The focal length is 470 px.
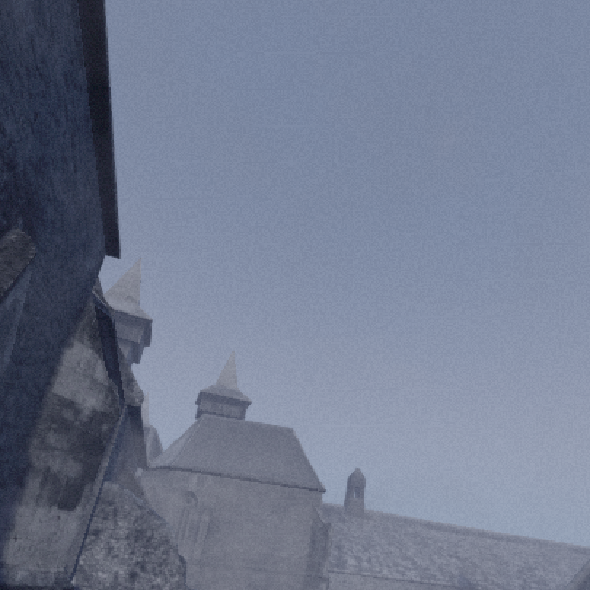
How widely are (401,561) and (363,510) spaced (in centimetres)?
664

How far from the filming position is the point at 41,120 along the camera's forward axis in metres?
4.76

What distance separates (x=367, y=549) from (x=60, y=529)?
41474mm

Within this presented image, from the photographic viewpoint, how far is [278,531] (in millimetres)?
28396

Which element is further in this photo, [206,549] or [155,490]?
[155,490]

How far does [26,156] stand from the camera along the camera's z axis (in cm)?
463

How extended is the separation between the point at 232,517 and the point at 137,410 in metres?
17.1

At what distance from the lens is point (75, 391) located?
724 cm

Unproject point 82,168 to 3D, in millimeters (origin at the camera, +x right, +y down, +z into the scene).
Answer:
(-2538, -1475, 6228)

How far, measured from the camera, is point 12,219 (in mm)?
4620

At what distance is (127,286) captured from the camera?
103 ft

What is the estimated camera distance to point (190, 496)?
29.4 metres

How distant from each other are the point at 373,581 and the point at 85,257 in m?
41.4

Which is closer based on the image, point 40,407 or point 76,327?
point 40,407

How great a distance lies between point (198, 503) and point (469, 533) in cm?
3509

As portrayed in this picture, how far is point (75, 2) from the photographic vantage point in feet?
16.1

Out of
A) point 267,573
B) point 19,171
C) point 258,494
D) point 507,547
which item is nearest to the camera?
point 19,171

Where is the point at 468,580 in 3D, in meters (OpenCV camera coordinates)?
(16.76, 27.60, 40.35)

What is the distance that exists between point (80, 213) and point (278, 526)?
1071 inches

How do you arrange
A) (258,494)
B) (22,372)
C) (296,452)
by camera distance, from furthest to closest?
(296,452) → (258,494) → (22,372)

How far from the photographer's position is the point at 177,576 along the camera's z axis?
13.2 meters

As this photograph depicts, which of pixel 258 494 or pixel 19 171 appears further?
pixel 258 494

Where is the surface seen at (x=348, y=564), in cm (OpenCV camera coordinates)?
(490, 2418, 3861)
